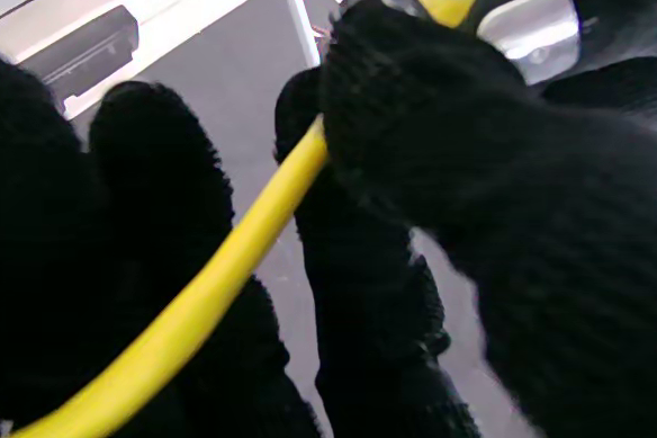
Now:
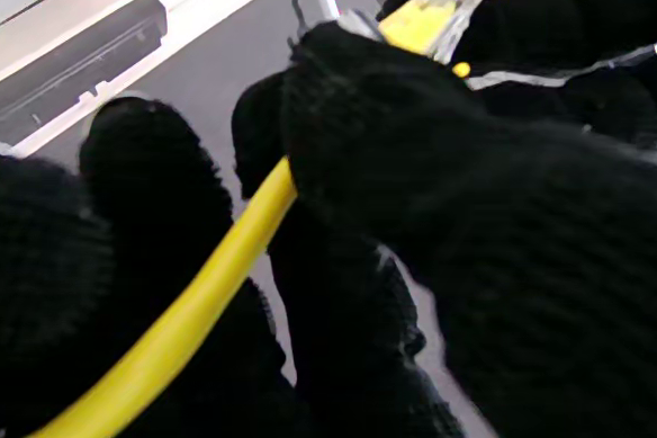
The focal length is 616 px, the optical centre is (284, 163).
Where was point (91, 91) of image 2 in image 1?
[60, 105]
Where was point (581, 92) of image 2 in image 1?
hidden
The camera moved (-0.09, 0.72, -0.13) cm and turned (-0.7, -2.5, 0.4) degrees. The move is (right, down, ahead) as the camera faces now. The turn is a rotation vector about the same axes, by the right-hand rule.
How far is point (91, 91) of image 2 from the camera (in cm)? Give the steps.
In image 1: (60, 105)
Lens distortion: small
Without the rotation = (60, 105) rotated by (0.7, 2.5, -0.4) degrees = (89, 100)
Shift in y = 100 - 91 = 9 px, too small to triangulate
Depth ≈ 51.9 cm
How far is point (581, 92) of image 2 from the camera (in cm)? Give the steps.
In image 1: hidden, so can't triangulate
Depth ≈ 14.1 cm
